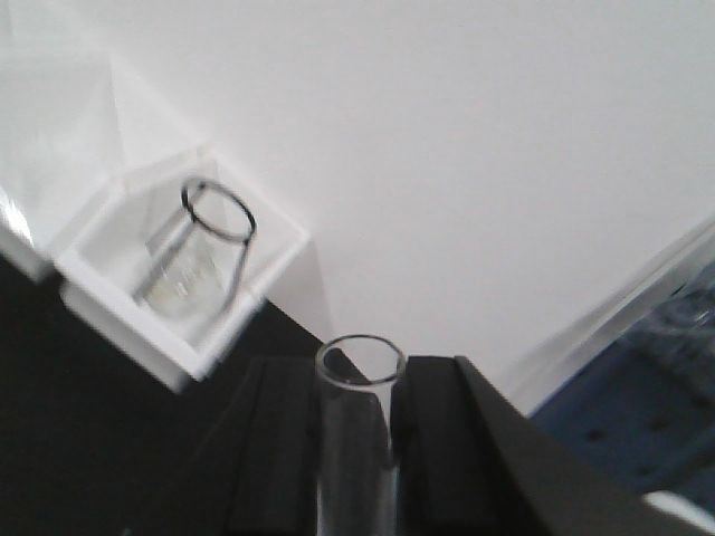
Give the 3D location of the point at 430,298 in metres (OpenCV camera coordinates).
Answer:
(0.091, 0.060, 0.679)

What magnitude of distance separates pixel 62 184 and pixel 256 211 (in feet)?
0.698

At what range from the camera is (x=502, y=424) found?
88mm

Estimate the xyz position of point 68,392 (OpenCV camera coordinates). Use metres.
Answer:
(-0.240, 0.119, 0.464)

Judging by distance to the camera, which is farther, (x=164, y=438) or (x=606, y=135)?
(x=606, y=135)

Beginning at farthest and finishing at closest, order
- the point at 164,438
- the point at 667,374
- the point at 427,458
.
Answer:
the point at 667,374 → the point at 164,438 → the point at 427,458

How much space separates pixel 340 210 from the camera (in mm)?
661

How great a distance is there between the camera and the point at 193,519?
6.9 cm

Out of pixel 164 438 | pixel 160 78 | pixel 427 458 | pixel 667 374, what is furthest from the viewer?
pixel 160 78

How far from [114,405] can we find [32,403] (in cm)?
6.4

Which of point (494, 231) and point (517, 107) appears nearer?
point (517, 107)

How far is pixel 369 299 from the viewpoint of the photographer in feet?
2.281

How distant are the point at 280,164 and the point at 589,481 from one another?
0.610m

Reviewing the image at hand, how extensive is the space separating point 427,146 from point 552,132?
0.433ft

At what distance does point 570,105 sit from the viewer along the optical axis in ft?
1.895

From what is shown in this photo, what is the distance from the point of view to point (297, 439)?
0.089m

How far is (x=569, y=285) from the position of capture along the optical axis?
2.107 feet

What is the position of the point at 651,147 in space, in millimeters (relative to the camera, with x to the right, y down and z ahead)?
(306, -106, 578)

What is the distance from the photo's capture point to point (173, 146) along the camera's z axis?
64.7cm

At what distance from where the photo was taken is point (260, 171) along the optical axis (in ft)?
2.176

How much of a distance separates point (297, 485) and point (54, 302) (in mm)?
519

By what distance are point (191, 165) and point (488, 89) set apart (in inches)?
13.21

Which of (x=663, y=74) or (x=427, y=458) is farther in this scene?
(x=663, y=74)
